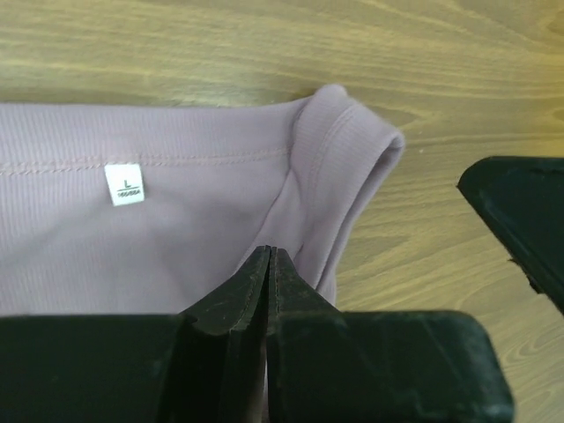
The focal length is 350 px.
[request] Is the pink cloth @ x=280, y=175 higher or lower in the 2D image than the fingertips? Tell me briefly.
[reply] The pink cloth @ x=280, y=175 is higher in the 2D image.
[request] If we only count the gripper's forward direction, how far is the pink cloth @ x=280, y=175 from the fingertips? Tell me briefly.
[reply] About 1.3 in along the axis.
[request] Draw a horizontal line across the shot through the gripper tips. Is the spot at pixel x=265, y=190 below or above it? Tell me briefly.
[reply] In the shot, the spot at pixel x=265, y=190 is above the gripper tips.
